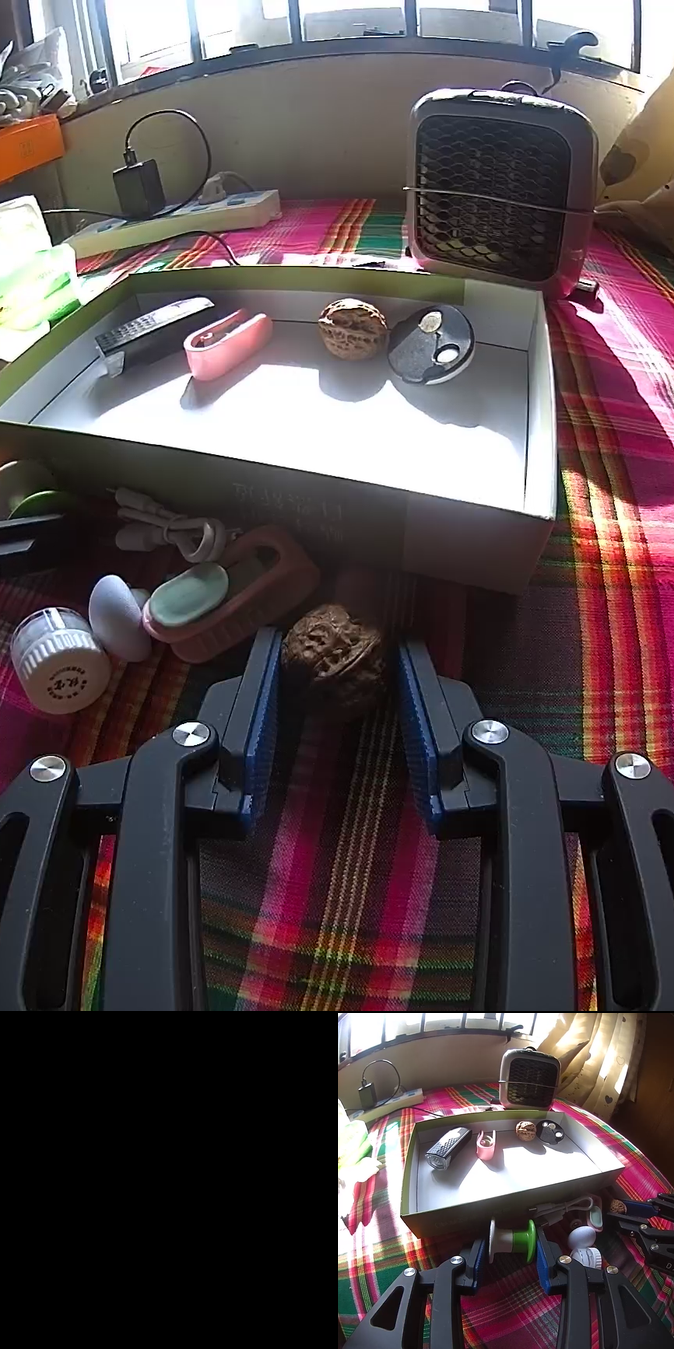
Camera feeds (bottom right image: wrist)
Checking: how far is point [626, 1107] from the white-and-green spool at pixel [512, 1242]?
approx. 41.8 in
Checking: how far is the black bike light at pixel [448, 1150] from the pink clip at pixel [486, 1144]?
approx. 1.9 in
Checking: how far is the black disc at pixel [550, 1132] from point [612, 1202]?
approx. 5.3 in
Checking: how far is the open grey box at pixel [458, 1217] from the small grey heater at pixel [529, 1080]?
approx. 10.8 in
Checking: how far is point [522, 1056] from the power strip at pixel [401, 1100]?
approx. 11.3 in
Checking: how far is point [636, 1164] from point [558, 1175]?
approx. 8.4 in
